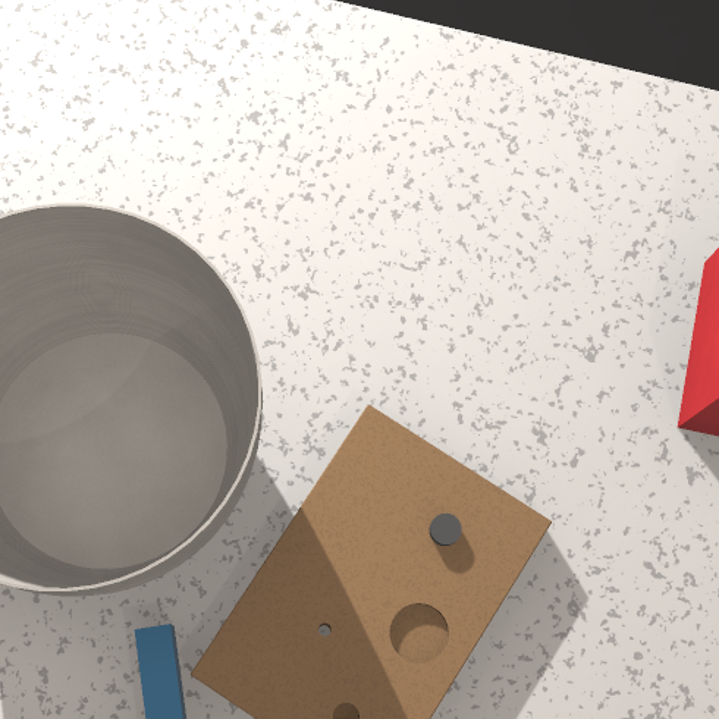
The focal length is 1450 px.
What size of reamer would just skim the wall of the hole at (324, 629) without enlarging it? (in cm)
0.5
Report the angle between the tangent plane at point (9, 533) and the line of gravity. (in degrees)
19
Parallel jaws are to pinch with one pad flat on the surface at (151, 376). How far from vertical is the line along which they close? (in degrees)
0
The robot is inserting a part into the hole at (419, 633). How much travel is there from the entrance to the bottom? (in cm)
0.5
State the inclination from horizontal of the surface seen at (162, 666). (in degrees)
0
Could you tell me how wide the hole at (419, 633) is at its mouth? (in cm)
2.2
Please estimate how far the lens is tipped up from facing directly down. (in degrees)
13
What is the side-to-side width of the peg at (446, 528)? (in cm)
1.2
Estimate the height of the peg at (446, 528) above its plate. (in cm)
0.6
